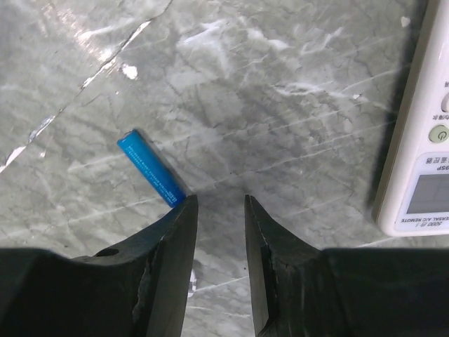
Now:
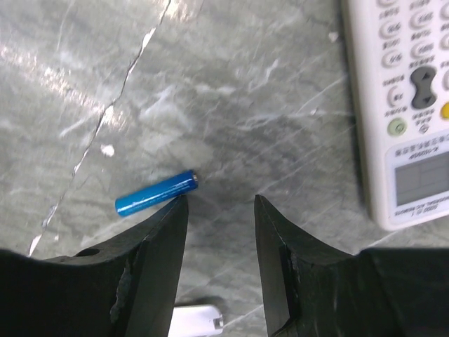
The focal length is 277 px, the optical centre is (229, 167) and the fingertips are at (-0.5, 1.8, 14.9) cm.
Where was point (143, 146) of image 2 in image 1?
[171, 79]
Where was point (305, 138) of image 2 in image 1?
[338, 122]
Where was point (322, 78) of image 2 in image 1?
[377, 63]
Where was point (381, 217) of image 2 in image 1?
[387, 220]
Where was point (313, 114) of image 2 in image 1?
[355, 98]
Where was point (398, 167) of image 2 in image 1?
[423, 175]
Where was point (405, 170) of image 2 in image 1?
[427, 180]
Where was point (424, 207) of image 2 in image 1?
[429, 221]
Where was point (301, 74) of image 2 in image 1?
[359, 52]
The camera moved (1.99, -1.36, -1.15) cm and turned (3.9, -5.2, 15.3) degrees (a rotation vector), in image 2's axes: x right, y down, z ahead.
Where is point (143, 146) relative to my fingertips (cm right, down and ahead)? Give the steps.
Match in image 1: (171, 79)
Lens distortion: small
With the camera's turn undone = (171, 79) rotated by (-3.9, 5.2, -15.3) degrees = (179, 115)
Parallax in x = 179 - 143 = 36 px
Pixels from centre = 179 - 229 = -50 px
Depth = (focal length · move right - pixels from centre · move ahead) / parallax = (277 · 1.99 - (-50) · (-1.15)) / 36 = (551.23 - 57.5) / 36 = 493.73 / 36 = 13.7 cm
Right of the camera = (x - centre x) · depth / focal length = (143 - 229) · 13.7 / 277 = -4.3 cm
Down from the camera = (y - centre y) · depth / focal length = (146 - 167) · 13.7 / 277 = -1.0 cm
From the fingertips = (right, down, depth) - fingertips = (-4.3, -1.0, 13.7) - (-0.5, 1.8, 14.9) = (-3.8, -2.8, -1.2) cm
Would closing now pinch that exact spot? no
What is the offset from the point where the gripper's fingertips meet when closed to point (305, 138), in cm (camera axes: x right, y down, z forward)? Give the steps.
Match in image 1: (338, 122)
Lens distortion: small
With the camera's turn undone = (338, 122) rotated by (-3.9, 5.2, -15.3) degrees = (352, 108)
Parallax in x = 352 - 305 = 47 px
Pixels from centre = 352 - 229 = 123 px
Depth = (focal length · move right - pixels from centre · move ahead) / parallax = (277 · 1.99 - 123 · (-1.15)) / 47 = (551.23 - (-141.45)) / 47 = 692.68 / 47 = 14.7 cm
Right of the camera = (x - centre x) · depth / focal length = (305 - 229) · 14.7 / 277 = 4.0 cm
Down from the camera = (y - centre y) · depth / focal length = (138 - 167) · 14.7 / 277 = -1.5 cm
From the fingertips = (right, down, depth) - fingertips = (4.0, -1.5, 14.7) - (-0.5, 1.8, 14.9) = (4.5, -3.3, -0.2) cm
Would closing now pinch that exact spot? no
